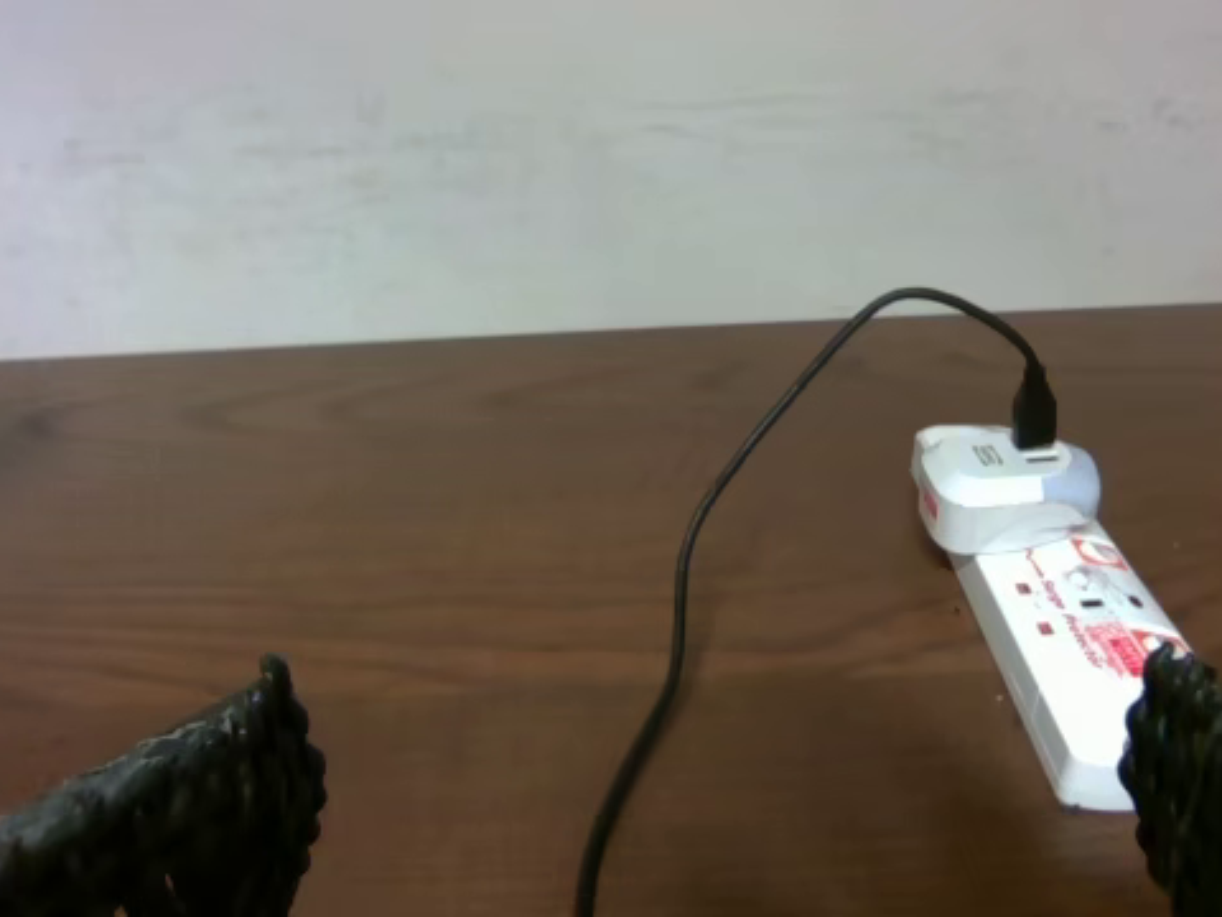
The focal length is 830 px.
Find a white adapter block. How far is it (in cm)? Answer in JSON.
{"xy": [1075, 622], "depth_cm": 29.7}
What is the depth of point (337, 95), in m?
0.53
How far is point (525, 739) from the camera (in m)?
0.30
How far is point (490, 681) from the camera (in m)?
0.32
